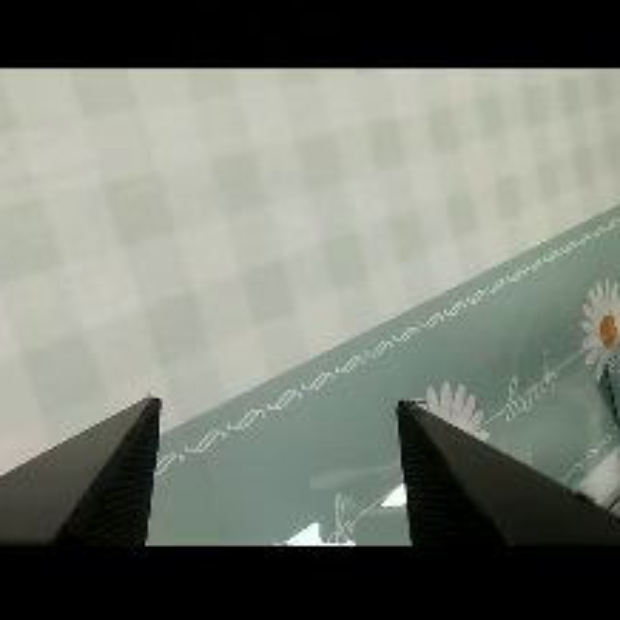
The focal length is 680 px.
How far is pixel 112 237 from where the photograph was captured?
40.4 cm

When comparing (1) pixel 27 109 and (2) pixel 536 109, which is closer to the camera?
(1) pixel 27 109

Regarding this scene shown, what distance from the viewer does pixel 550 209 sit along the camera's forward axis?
28.46 inches

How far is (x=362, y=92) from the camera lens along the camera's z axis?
546 millimetres

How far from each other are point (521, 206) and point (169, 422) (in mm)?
436

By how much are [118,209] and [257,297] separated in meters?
0.114

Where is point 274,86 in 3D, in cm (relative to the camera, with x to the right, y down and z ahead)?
(-2.5, -15.9, 48.8)

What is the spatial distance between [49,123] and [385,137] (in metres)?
0.277

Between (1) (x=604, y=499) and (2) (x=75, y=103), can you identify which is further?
(1) (x=604, y=499)

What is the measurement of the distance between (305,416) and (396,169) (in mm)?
220

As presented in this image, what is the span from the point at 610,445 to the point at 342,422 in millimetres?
427

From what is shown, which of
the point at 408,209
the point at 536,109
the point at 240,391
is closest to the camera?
the point at 240,391

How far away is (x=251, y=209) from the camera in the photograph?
0.472 meters

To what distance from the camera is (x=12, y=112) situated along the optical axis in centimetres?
36.8

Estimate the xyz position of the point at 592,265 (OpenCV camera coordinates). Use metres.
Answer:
(0.319, -0.050, 0.781)

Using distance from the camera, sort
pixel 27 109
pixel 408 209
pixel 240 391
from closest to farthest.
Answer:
pixel 27 109
pixel 240 391
pixel 408 209

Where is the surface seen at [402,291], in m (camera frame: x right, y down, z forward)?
(0.076, -0.015, 0.569)

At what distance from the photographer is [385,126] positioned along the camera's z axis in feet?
1.844

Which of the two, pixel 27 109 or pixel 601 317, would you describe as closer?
pixel 27 109

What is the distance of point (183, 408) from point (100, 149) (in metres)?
0.166

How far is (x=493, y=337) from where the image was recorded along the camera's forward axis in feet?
2.136

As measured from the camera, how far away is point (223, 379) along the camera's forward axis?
17.77 inches

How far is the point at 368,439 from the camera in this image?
53.8 cm
